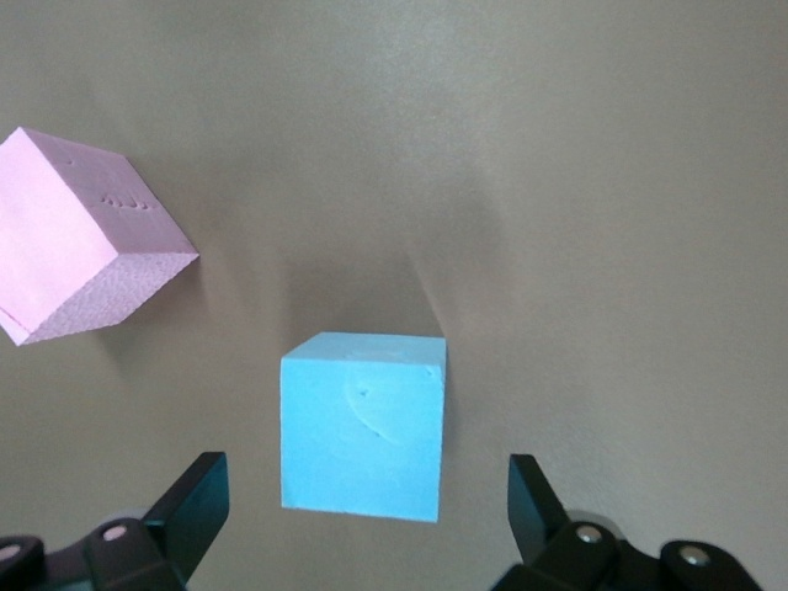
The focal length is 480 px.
TCP lateral offset to the light blue foam cube at (362, 394): Left by 0.1 in
the pink block at (91, 245) along-axis distance ahead of gripper: 1.0 in
the light blue foam cube at (362, 394) along-axis offset from fingertips: 0.5 in
Own-frame vertical gripper shift toward the light blue foam cube at (362, 394): Up
the pink block at (91, 245) L-R distance from jaws: Left by 4.2 in
